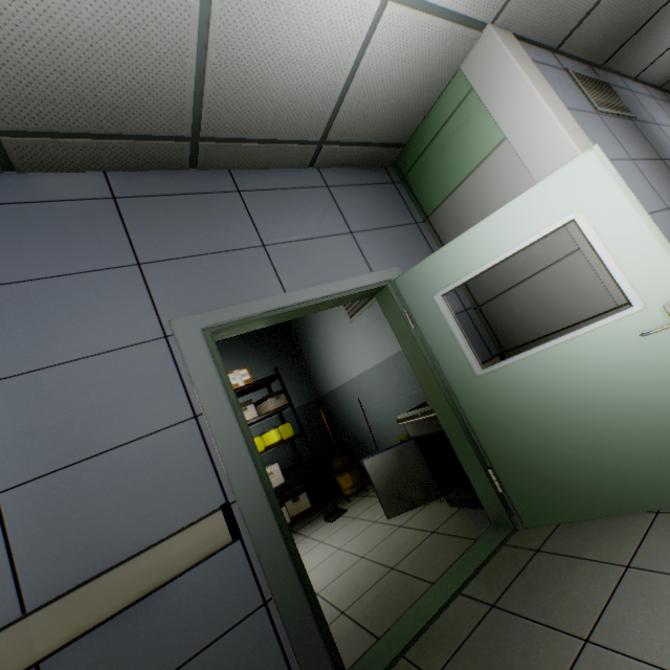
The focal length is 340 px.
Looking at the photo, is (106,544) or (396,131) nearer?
(106,544)

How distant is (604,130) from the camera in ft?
8.93

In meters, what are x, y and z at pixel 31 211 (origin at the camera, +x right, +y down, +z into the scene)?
(-1.69, -0.69, 1.87)

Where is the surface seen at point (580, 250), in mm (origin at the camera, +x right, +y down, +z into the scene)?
(1696, -582, 2314)

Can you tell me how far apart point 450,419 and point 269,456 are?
12.2ft

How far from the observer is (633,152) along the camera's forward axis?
2842 millimetres

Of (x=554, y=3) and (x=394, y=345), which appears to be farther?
(x=394, y=345)

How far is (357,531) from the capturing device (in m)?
3.74

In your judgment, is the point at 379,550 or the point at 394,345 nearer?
the point at 379,550

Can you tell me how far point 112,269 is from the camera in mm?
1930

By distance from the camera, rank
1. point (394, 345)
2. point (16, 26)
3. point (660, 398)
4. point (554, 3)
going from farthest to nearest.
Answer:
1. point (394, 345)
2. point (554, 3)
3. point (660, 398)
4. point (16, 26)

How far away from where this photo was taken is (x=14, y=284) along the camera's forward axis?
5.59 feet

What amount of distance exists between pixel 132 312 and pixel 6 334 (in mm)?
533

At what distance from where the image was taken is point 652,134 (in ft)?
11.1

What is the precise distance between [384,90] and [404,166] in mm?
899

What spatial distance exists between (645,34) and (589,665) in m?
5.09

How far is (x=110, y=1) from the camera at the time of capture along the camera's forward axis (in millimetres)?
1434

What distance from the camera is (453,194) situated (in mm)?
2990

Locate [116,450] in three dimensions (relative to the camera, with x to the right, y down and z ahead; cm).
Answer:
(-106, 56, 162)

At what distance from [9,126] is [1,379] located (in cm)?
127

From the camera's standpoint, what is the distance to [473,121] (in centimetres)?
268

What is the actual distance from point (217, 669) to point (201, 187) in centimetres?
272

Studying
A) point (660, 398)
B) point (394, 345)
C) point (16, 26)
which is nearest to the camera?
point (16, 26)
